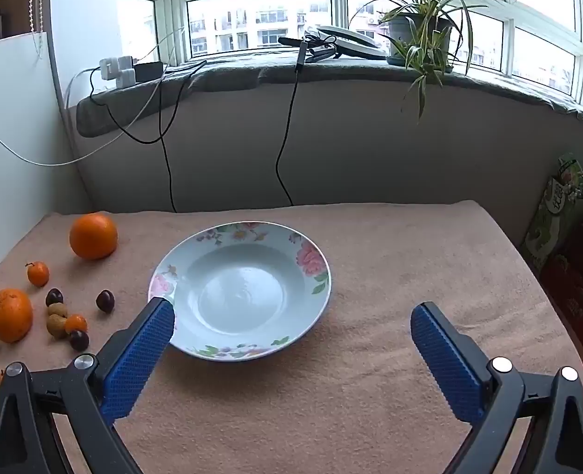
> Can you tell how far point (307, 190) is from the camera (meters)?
That's 0.541 m.
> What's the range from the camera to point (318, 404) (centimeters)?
I'd estimate 19.3 cm.
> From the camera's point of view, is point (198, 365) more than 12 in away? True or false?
False.
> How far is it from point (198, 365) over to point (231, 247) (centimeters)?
14.3 cm
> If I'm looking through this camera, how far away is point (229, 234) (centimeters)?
About 32.9 cm from the camera.
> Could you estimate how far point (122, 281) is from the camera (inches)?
Looks like 12.0 in.
